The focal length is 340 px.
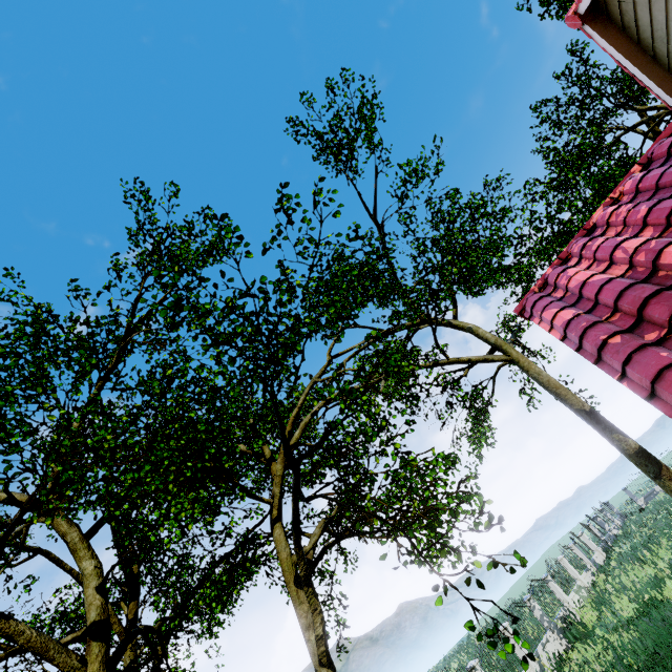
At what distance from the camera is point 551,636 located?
51.2 ft

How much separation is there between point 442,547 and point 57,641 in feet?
31.1

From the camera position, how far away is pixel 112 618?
1338 centimetres

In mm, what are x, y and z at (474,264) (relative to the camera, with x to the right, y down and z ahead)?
(7962, -4147, 19375)

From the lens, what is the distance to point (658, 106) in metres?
18.2

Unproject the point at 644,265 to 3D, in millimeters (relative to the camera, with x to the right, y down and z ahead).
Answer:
(3615, -831, 3941)

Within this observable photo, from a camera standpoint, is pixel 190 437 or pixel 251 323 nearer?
pixel 251 323

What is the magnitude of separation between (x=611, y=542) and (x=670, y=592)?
1876 cm

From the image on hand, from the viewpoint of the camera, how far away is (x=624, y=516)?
33.2 meters

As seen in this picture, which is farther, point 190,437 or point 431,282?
point 431,282

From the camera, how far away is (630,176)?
529 cm

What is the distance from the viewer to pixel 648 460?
683 inches

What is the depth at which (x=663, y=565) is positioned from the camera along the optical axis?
14.7 m

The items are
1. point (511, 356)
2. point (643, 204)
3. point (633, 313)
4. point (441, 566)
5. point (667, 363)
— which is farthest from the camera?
point (511, 356)

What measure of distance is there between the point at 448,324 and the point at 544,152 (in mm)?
16101

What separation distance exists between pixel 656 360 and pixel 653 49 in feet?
24.3

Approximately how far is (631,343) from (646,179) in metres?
3.11

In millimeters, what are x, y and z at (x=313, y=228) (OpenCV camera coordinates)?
(-440, -2096, 6543)

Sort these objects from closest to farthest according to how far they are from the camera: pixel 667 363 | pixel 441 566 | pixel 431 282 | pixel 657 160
pixel 667 363 < pixel 657 160 < pixel 441 566 < pixel 431 282

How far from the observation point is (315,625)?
27.8 ft

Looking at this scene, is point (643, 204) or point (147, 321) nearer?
point (643, 204)

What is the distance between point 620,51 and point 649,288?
6293mm

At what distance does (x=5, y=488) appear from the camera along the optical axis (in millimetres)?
6301
